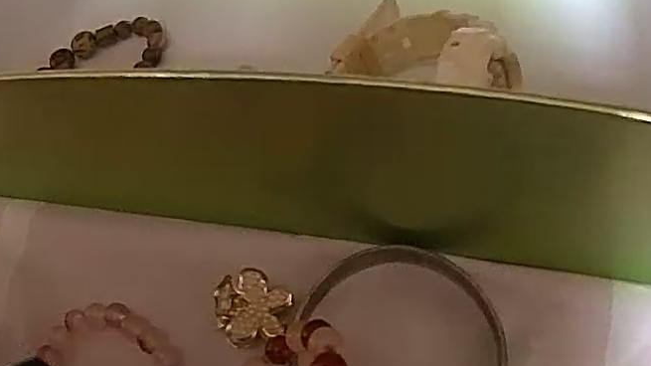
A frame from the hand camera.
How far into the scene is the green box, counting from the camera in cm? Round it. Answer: 13 cm.
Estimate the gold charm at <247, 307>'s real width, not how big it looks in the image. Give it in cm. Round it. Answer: 2 cm.
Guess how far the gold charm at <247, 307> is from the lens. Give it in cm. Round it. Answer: 17 cm.
